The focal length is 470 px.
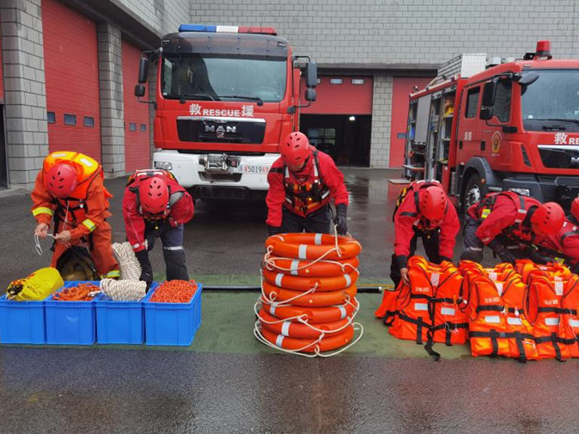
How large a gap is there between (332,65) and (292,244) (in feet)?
68.0

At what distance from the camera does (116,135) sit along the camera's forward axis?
17.2 meters

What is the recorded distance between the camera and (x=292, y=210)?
5039mm

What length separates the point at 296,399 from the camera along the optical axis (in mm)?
3261

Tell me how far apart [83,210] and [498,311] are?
397 cm

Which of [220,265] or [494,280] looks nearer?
[494,280]

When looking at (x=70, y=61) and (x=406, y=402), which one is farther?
(x=70, y=61)

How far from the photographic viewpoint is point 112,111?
1667 cm

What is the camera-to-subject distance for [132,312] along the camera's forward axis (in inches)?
154

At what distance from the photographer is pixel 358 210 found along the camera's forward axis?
455 inches

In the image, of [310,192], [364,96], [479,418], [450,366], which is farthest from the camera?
[364,96]

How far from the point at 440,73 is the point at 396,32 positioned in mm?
11265

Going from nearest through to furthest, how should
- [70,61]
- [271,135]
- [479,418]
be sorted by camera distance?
[479,418], [271,135], [70,61]

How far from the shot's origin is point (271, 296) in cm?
394

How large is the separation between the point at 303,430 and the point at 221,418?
1.77 ft

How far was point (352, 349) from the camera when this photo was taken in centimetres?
404

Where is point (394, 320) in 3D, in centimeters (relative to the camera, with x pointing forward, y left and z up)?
(440, -98, -96)

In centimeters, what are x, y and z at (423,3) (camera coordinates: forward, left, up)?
(2245, -639, 1019)

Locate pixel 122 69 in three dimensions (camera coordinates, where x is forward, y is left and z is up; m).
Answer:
(17.90, 6.37, 5.64)

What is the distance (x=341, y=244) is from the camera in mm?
3991

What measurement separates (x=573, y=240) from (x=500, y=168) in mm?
3364

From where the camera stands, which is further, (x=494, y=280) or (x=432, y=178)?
(x=432, y=178)

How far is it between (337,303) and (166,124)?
5.61 metres
